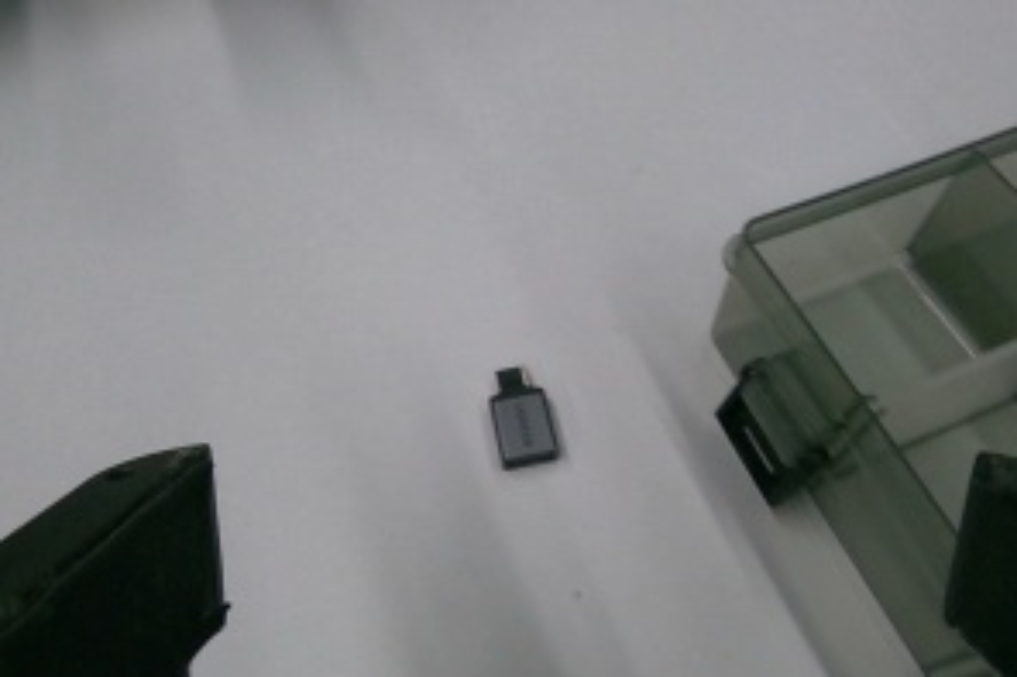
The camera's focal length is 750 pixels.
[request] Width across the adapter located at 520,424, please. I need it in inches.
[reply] about 0.6 inches
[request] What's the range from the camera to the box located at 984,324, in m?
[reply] about 0.191 meters
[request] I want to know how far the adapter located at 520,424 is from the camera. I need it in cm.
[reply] about 18.4 centimeters
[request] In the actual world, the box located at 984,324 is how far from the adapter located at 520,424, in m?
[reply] about 0.122 meters
